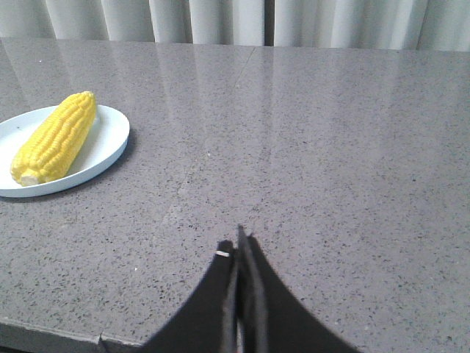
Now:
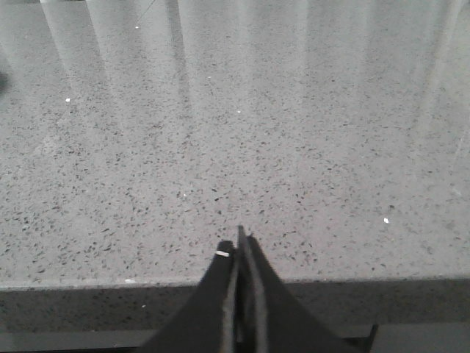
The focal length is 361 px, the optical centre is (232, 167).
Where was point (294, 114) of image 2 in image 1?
[374, 216]
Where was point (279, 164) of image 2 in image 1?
[357, 271]
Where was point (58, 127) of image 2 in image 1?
[179, 197]
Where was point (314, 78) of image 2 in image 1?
[397, 174]
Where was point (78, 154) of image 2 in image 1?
[195, 229]
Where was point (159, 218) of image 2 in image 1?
hidden
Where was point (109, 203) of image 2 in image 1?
hidden
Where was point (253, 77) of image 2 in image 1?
[340, 164]
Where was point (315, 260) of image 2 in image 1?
out of view
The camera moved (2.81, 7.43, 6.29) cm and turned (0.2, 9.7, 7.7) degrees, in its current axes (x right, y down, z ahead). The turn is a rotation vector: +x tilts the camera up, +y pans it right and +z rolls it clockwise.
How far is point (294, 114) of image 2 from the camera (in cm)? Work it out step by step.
In image 1: (374, 216)
Lens distortion: small
Without the rotation = (374, 216) rotated by (-0.2, -9.7, -7.7) degrees = (312, 200)
Parallax in y = 200 - 114 = 86 px
Pixels from centre = 200 - 167 = 33 px
Depth = (focal length * move down - pixels from centre * move ahead) / parallax = (361 * 7.43 - 33 * 6.29) / 86 = (2682.23 - 207.57) / 86 = 2474.66 / 86 = 28.8 cm
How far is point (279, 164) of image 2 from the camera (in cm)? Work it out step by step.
In image 1: (357, 271)
Lens distortion: small
Without the rotation = (357, 271) rotated by (-0.2, -9.7, -7.7) degrees = (304, 255)
Parallax in y = 255 - 164 = 91 px
Pixels from centre = 255 - 167 = 88 px
Depth = (focal length * move down - pixels from centre * move ahead) / parallax = (361 * 7.43 - 88 * 6.29) / 91 = (2682.23 - 553.52) / 91 = 2128.71 / 91 = 23.4 cm
